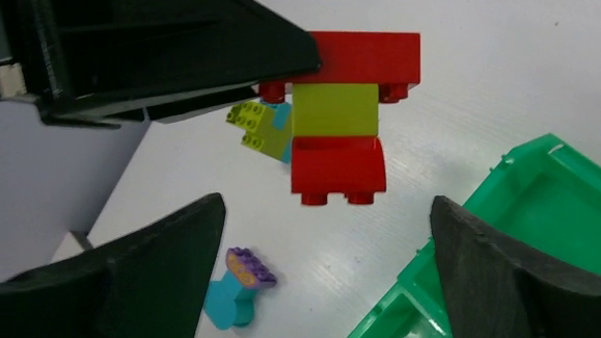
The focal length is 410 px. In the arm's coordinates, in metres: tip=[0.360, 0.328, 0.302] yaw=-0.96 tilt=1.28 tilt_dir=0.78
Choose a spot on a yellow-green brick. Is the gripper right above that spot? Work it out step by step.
Yellow-green brick: pixel (328, 109)
Going straight down, the gripper lands at: (325, 205)
Offset right in the image ≈ 0.008 m
Offset up in the image ≈ 0.032 m
Image right, in the arm's axes = (cos(yaw), sin(yaw)) = (cos(-0.96), sin(-0.96)) = (0.574, -0.819)
Image up, in the arm's axes = (-sin(yaw), cos(yaw)) = (0.819, 0.574)
Move = offset right × image right + offset up × image up = 0.008 × (0.574, -0.819) + 0.032 × (0.819, 0.574) = (0.031, 0.012) m
Target = tip + move = (0.360, 0.328) + (0.031, 0.012) = (0.391, 0.340) m
Distance to move = √(0.031² + 0.012²) = 0.033 m
Lined up (within 0.02 m)? 0.033 ≥ 0.02, so no
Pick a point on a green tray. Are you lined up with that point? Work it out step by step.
Green tray: pixel (547, 197)
Going straight down, the gripper lands at: (325, 205)
Offset right in the image ≈ 0.066 m
Offset up in the image ≈ 0.060 m
Image right, in the arm's axes = (cos(yaw), sin(yaw)) = (cos(-0.96), sin(-0.96)) = (0.574, -0.819)
Image up, in the arm's axes = (-sin(yaw), cos(yaw)) = (0.819, 0.574)
Move = offset right × image right + offset up × image up = 0.066 × (0.574, -0.819) + 0.060 × (0.819, 0.574) = (0.087, -0.020) m
Target = tip + move = (0.360, 0.328) + (0.087, -0.020) = (0.447, 0.308) m
Distance to move = √(0.087² + (-0.020)²) = 0.089 m
Lined up (within 0.02 m)? 0.089 ≥ 0.02, so no
